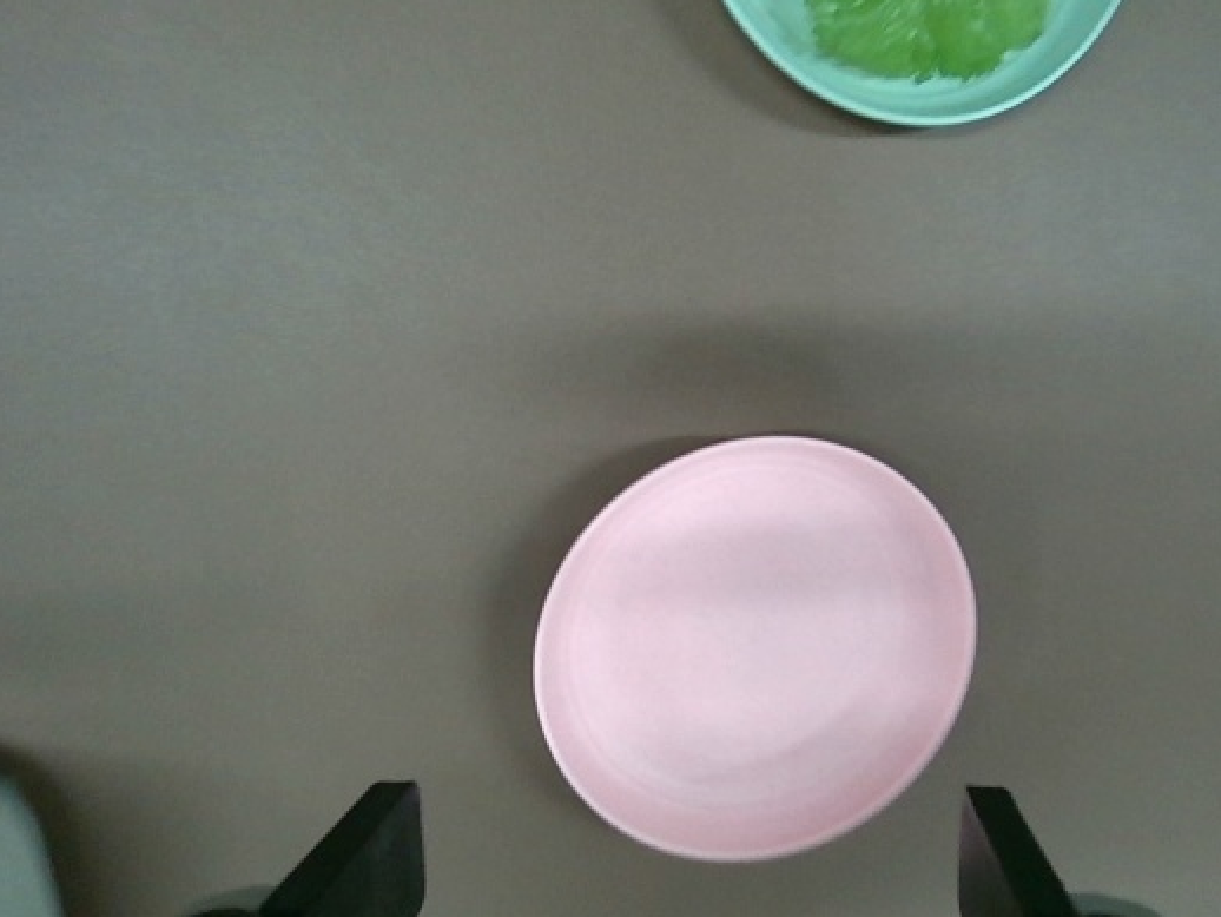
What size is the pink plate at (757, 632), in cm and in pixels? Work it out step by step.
Actual size ≈ 19.8 cm
Edges: (536, 648), (972, 648)
Apparent size = 972 − 536 = 436 px
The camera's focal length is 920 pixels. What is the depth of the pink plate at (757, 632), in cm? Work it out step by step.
Depth = focal length × actual size ÷ apparent size = 920 × 19.8 ÷ 436 = 41.8 cm
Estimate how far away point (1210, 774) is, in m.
0.512
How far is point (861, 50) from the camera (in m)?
0.363
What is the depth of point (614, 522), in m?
0.383
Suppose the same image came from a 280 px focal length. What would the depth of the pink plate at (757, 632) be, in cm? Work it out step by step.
Depth = focal length × actual size ÷ apparent size = 280 × 19.8 ÷ 436 = 12.7 cm
